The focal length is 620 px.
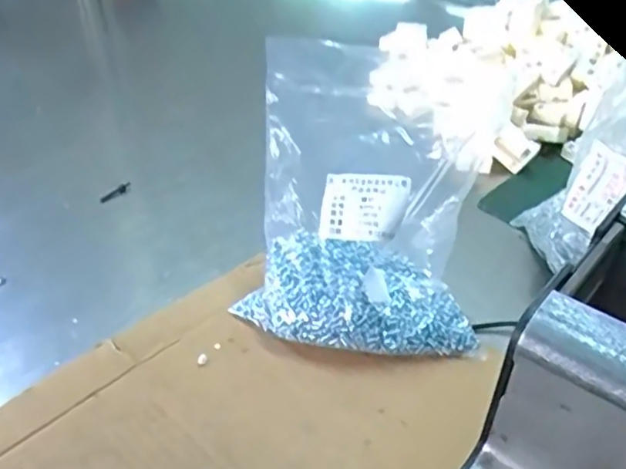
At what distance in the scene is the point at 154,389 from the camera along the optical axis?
0.341 meters

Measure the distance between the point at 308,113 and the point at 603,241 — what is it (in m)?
0.208

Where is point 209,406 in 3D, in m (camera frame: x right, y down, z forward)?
(-0.056, 0.093, 0.334)

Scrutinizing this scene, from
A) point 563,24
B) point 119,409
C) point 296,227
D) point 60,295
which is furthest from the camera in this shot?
point 563,24

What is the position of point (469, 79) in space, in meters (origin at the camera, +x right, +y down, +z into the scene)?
(0.146, -0.144, 0.576)

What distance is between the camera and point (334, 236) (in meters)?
0.354

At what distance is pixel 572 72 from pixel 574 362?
0.447 m

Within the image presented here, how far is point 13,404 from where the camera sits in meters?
0.329

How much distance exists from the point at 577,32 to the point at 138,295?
47.0 cm

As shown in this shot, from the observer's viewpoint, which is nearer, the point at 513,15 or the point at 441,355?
the point at 441,355

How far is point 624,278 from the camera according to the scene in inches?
9.93

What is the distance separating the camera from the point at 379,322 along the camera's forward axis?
0.352 metres

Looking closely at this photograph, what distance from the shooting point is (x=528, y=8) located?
62.4cm

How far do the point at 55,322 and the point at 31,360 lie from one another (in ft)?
0.108

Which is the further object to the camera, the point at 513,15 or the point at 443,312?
the point at 513,15

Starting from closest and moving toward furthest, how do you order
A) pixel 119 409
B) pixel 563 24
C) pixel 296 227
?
pixel 119 409 → pixel 296 227 → pixel 563 24

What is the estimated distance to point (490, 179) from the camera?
1.723 feet

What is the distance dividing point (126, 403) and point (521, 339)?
223 millimetres

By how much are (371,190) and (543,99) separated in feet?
0.969

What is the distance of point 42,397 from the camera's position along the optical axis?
1.092 feet

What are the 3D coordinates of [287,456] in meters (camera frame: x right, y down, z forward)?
(-0.012, 0.111, 0.308)

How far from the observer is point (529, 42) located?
1.969ft

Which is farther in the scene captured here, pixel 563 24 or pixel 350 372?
pixel 563 24
